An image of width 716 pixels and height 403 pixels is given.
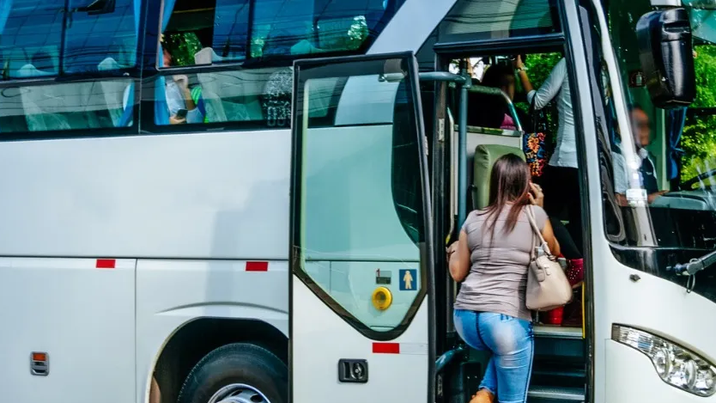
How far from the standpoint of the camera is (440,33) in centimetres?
752

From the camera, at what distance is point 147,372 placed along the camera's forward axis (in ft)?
28.2

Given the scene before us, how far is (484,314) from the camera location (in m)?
7.20

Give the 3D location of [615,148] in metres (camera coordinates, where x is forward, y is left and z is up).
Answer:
(6.90, -1.30, 0.27)

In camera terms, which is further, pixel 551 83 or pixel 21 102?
pixel 21 102

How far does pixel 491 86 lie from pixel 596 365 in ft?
6.48

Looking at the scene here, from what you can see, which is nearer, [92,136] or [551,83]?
[551,83]

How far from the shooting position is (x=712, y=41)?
768cm

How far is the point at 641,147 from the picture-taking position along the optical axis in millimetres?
6984

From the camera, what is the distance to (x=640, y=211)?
6.87 metres

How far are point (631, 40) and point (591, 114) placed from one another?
23.5 inches

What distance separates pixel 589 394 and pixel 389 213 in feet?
4.93

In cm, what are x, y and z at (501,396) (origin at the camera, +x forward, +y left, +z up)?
(717, -76, -103)

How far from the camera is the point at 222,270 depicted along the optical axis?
8.26 meters

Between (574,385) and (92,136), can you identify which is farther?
(92,136)

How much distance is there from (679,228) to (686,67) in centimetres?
104

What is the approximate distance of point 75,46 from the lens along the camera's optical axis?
360 inches

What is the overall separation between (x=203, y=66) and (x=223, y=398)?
204 centimetres

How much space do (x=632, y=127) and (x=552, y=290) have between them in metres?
0.93

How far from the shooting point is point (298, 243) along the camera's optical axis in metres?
7.72

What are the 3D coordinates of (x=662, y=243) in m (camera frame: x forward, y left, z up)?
(6.87, -1.53, -0.21)
